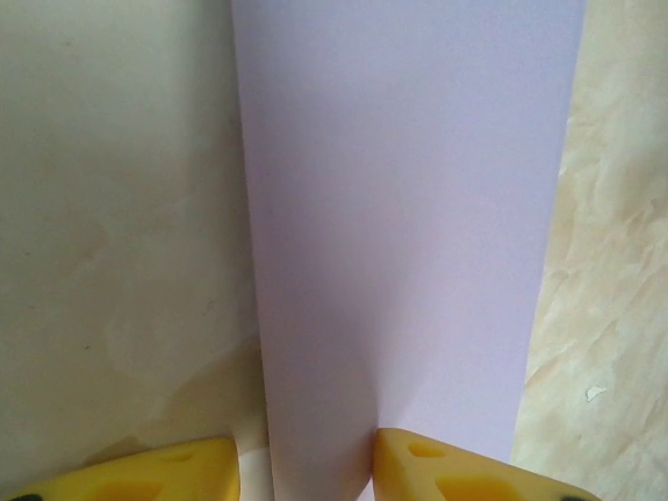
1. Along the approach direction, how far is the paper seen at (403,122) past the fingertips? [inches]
Approx. 0.7 inches.
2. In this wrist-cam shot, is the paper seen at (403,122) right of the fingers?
Yes
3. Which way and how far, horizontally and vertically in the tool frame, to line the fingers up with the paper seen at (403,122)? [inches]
0.7 inches to the right; 2.4 inches up.
